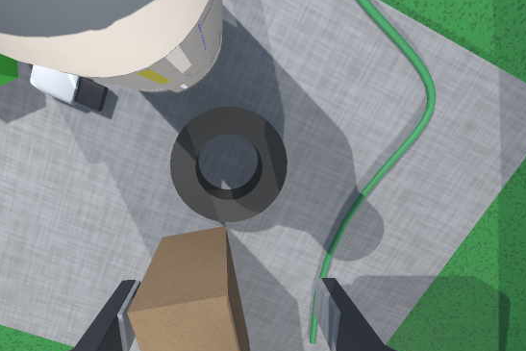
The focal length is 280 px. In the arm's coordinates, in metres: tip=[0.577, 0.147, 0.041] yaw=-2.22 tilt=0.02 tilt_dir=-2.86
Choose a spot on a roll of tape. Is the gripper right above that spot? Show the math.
Roll of tape: pixel (242, 195)
Going straight down, the gripper lands at: (227, 260)
Gap right in the picture ≈ 0.008 m
Gap up in the picture ≈ 0.046 m
Picture right, in the arm's axes = (cos(yaw), sin(yaw)) = (cos(-2.22), sin(-2.22)) = (-0.605, -0.797)
Picture up, in the arm's axes = (-sin(yaw), cos(yaw)) = (0.797, -0.605)
Move = gap right · picture right + gap up · picture up = 0.008 · (-0.605, -0.797) + 0.046 · (0.797, -0.605) = (0.032, -0.034) m
Goal = tip + move = (0.577, 0.147) + (0.032, -0.034) = (0.609, 0.113) m
Length of the move = √(0.032² + (-0.034)²) = 0.047 m
Lined up (within 0.02 m)? 0.047 ≥ 0.02, so no
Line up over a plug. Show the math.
Plug: pixel (69, 87)
Going straight down, the gripper lands at: (227, 260)
Gap right in the picture ≈ -0.073 m
Gap up in the picture ≈ 0.098 m
Picture right, in the arm's axes = (cos(yaw), sin(yaw)) = (cos(-2.22), sin(-2.22)) = (-0.605, -0.797)
Picture up, in the arm's axes = (-sin(yaw), cos(yaw)) = (0.797, -0.605)
Move = gap right · picture right + gap up · picture up = -0.073 · (-0.605, -0.797) + 0.098 · (0.797, -0.605) = (0.122, -0.001) m
Goal = tip + move = (0.577, 0.147) + (0.122, -0.001) = (0.699, 0.146) m
Length of the move = √(0.122² + (-0.001)²) = 0.122 m
Lined up before the move (within 0.02 m)? 0.122 ≥ 0.02, so no
